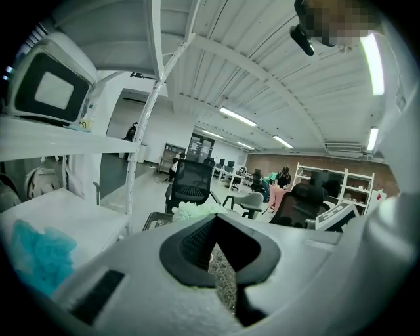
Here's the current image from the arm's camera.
Question: Checking: how far is the flowers near column 193, row 211 from my camera right now?
Answer: 0.22 m

Question: i need the depth for the point at column 293, row 167
Answer: 3.70 m

Question: What's the distance to the point at column 167, row 176 from the camera position?
Answer: 3.60 m

Question: Find the distance between the point at column 152, row 194 and the flowers near column 193, row 211.
Answer: 2.28 m

